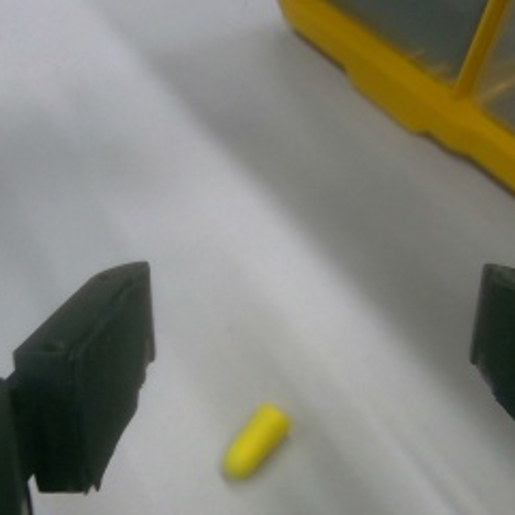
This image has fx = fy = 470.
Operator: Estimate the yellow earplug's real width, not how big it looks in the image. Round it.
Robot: 1 centimeter.
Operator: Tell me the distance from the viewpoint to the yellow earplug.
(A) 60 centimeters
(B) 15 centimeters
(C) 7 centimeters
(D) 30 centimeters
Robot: (B) 15 centimeters
